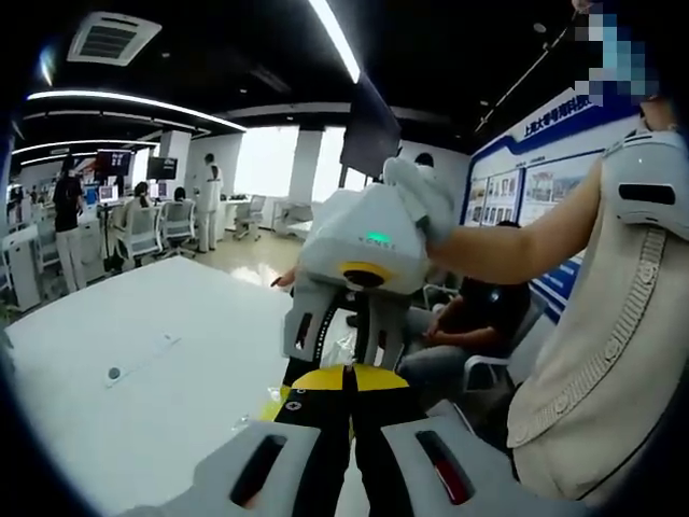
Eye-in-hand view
The z-distance from the camera to the spot at pixel 173,126 is four hundred one centimetres.
For the spot at pixel 408,283 versus the spot at pixel 166,248, closer to the camera is the spot at pixel 408,283.
The estimated depth of the spot at pixel 183,227 from the camera is two hundred sixty-one centimetres.
Of the spot at pixel 204,377 and the spot at pixel 436,240, the camera is closer to the spot at pixel 436,240.
From the look of it, the spot at pixel 454,152 is four hundred seventeen centimetres from the camera.
Straight-line distance, the spot at pixel 436,240 to the spot at pixel 183,227: three hundred forty-nine centimetres.
